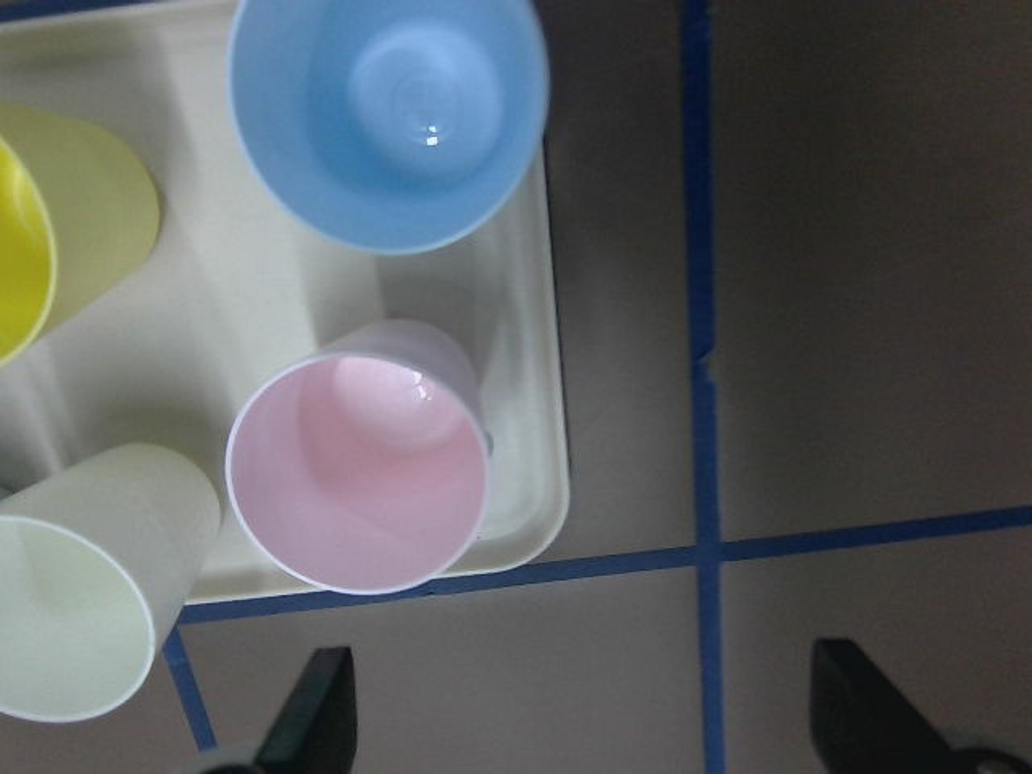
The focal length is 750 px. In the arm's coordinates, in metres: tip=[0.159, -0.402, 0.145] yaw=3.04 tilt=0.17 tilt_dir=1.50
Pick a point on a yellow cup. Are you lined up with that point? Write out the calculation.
Yellow cup: pixel (66, 226)
Spot straight below the gripper: (550, 431)
Error right in the image: about -0.130 m
Error up in the image: about 0.089 m
Image right, in the arm's axes = (cos(yaw), sin(yaw)) = (cos(3.04), sin(3.04)) = (-0.995, 0.101)
Image up, in the arm's axes = (-sin(yaw), cos(yaw)) = (-0.101, -0.995)
Move = error right * image right + error up * image up = -0.130 * (-0.995, 0.101) + 0.089 * (-0.101, -0.995) = (0.120, -0.102) m
Target = tip + move = (0.159, -0.402) + (0.120, -0.102) = (0.279, -0.504) m
Distance to move = sqrt(0.120^2 + (-0.102)^2) = 0.157 m
Lined up (within 0.02 m)? 0.157 >= 0.02, so no
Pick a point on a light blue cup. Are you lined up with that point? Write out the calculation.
Light blue cup: pixel (387, 113)
Spot straight below the gripper: (550, 431)
Error right in the image: about -0.053 m
Error up in the image: about 0.119 m
Image right, in the arm's axes = (cos(yaw), sin(yaw)) = (cos(3.04), sin(3.04)) = (-0.995, 0.101)
Image up, in the arm's axes = (-sin(yaw), cos(yaw)) = (-0.101, -0.995)
Move = error right * image right + error up * image up = -0.053 * (-0.995, 0.101) + 0.119 * (-0.101, -0.995) = (0.041, -0.124) m
Target = tip + move = (0.159, -0.402) + (0.041, -0.124) = (0.200, -0.526) m
Distance to move = sqrt(0.041^2 + (-0.124)^2) = 0.131 m
Lined up (within 0.02 m)? 0.131 >= 0.02, so no
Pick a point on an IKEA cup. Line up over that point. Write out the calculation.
IKEA cup: pixel (357, 468)
Spot straight below the gripper: (550, 431)
Error right in the image: about -0.073 m
Error up in the image: about -0.005 m
Image right, in the arm's axes = (cos(yaw), sin(yaw)) = (cos(3.04), sin(3.04)) = (-0.995, 0.101)
Image up, in the arm's axes = (-sin(yaw), cos(yaw)) = (-0.101, -0.995)
Move = error right * image right + error up * image up = -0.073 * (-0.995, 0.101) + (-0.005) * (-0.101, -0.995) = (0.073, -0.002) m
Target = tip + move = (0.159, -0.402) + (0.073, -0.002) = (0.232, -0.404) m
Distance to move = sqrt(0.073^2 + (-0.002)^2) = 0.073 m
Lined up before moving (within 0.02 m)? 0.073 >= 0.02, so no
